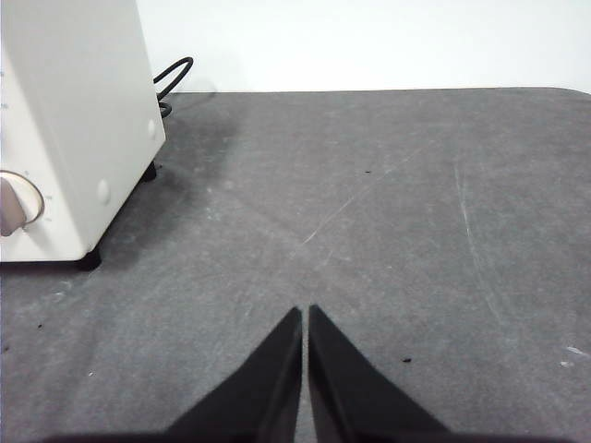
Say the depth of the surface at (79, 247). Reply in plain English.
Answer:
It's roughly 278 mm from the lens.
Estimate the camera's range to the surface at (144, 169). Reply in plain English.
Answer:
Looks like 378 mm.
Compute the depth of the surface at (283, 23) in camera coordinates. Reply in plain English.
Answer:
That's 623 mm.
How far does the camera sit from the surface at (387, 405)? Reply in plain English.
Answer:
It's roughly 72 mm from the lens.
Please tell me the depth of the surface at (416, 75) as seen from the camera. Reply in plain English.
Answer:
The surface at (416, 75) sits about 668 mm away.
